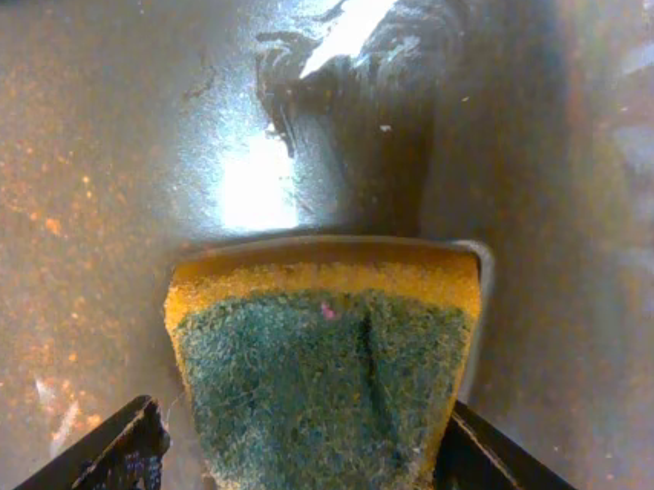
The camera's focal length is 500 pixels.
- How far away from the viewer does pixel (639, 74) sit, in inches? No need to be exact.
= 3
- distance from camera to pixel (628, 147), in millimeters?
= 89
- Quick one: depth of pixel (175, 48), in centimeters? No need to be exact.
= 9
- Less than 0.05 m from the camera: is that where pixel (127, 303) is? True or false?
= False.
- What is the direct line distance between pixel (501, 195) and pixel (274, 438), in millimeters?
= 58
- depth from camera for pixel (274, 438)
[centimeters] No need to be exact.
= 8
